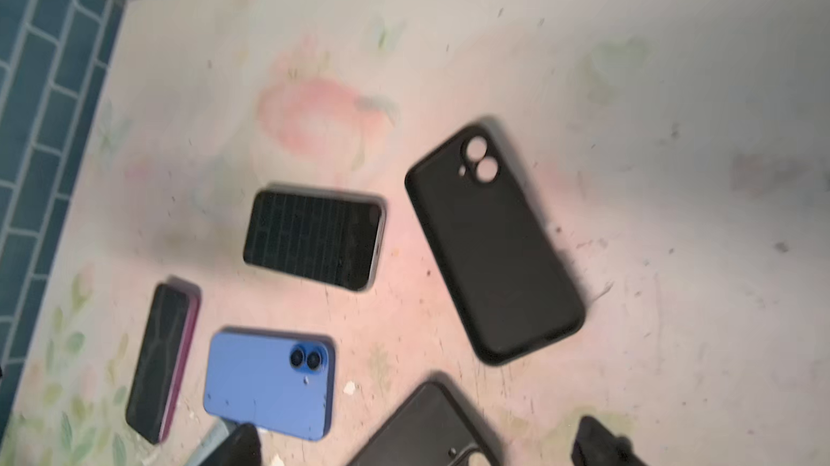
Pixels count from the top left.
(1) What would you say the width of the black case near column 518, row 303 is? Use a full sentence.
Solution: The black case near column 518, row 303 is roughly 7.5 cm across.
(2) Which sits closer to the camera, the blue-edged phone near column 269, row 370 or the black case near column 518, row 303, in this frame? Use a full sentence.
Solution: In the depth comparison of the blue-edged phone near column 269, row 370 and the black case near column 518, row 303, the closer one is the black case.
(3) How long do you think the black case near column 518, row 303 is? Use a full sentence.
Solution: From one end to the other, the black case near column 518, row 303 is roughly 15.3 cm.
